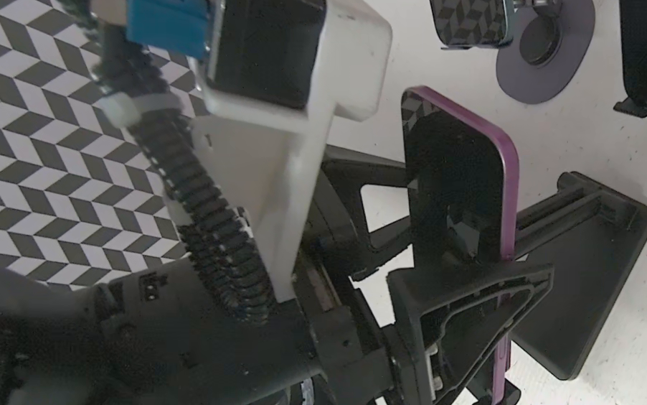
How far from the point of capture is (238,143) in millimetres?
167

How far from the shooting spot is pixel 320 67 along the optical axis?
15.4 cm

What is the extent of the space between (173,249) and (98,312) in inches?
22.44

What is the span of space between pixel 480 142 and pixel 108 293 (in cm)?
13.7

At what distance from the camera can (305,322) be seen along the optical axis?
173 millimetres

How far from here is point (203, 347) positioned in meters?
0.18

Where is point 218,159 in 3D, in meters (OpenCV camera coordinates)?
(-0.028, -0.011, 0.170)

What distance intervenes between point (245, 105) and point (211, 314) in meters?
0.07

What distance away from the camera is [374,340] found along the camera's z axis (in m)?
0.17

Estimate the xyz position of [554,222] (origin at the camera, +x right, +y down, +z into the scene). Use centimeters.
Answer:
(12.3, 0.8, 24.0)

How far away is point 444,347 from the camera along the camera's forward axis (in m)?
0.19

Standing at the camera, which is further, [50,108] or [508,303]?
[50,108]

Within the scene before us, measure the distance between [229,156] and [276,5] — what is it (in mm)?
45

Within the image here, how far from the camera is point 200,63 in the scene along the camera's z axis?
0.513 feet

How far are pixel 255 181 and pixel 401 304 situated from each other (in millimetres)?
59

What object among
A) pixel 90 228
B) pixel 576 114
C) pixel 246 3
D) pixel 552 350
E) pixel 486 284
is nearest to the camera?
pixel 246 3

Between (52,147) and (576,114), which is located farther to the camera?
(52,147)

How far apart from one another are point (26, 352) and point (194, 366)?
5.1cm

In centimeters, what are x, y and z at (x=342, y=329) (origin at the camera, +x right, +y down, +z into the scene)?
(0.6, 3.8, 15.9)

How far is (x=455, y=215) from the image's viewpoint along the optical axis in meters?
0.21

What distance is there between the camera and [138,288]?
192 mm

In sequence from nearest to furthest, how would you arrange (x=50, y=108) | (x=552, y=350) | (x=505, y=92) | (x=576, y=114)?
(x=552, y=350), (x=576, y=114), (x=505, y=92), (x=50, y=108)

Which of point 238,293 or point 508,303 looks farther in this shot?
point 508,303
